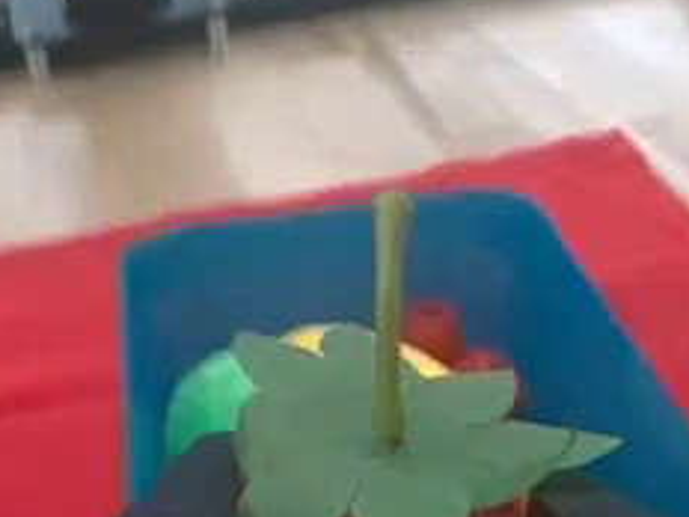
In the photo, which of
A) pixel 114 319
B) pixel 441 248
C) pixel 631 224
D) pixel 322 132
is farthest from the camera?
pixel 322 132

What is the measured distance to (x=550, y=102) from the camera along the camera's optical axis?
505 mm

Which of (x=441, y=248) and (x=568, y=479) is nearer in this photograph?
(x=568, y=479)

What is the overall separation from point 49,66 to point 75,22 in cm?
2.9

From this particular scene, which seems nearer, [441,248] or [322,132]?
[441,248]

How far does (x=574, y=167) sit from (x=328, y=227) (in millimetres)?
184

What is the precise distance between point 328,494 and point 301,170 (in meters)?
0.375

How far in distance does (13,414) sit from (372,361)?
0.245 m

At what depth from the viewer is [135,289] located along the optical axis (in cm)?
27.6

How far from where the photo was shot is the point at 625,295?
36.5cm

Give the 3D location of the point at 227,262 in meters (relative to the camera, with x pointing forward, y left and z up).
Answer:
(0.295, 0.037, -0.002)

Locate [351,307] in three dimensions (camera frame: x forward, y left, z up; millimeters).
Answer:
(309, -2, -16)

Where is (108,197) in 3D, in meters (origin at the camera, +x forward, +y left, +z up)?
(0.437, 0.109, 0.028)

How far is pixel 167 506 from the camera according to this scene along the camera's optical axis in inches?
3.31

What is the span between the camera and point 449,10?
613 mm

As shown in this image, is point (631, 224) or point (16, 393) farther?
point (631, 224)

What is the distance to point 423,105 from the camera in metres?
0.506

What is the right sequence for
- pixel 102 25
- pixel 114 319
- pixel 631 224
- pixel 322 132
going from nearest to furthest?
pixel 114 319
pixel 631 224
pixel 322 132
pixel 102 25

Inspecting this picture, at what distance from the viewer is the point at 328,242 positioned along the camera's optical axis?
0.984 ft

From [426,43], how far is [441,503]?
0.510m

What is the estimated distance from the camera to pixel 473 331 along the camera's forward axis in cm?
31.2

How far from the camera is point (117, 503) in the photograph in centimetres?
28.5

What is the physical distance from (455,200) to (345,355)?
199mm
